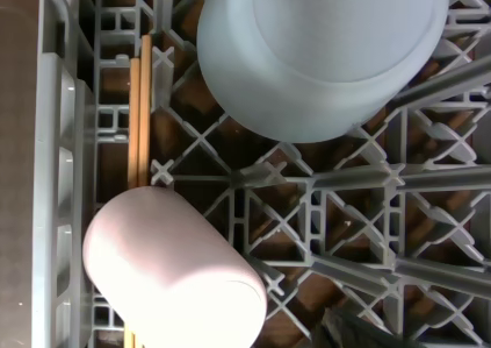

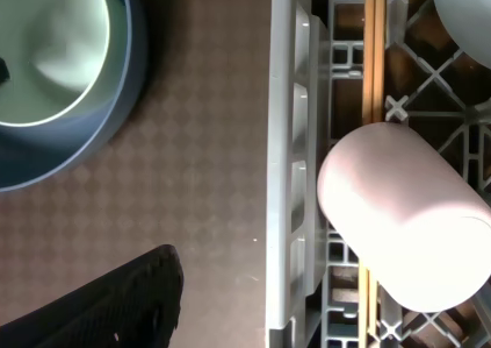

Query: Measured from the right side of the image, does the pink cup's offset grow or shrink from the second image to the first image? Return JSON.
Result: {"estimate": "grow"}
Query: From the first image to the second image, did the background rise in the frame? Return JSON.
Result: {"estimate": "yes"}
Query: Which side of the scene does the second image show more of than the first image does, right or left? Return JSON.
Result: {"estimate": "left"}
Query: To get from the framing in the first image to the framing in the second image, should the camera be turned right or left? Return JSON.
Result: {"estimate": "left"}
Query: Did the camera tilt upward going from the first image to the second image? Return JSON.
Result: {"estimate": "no"}
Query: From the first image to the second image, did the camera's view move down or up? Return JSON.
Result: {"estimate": "down"}
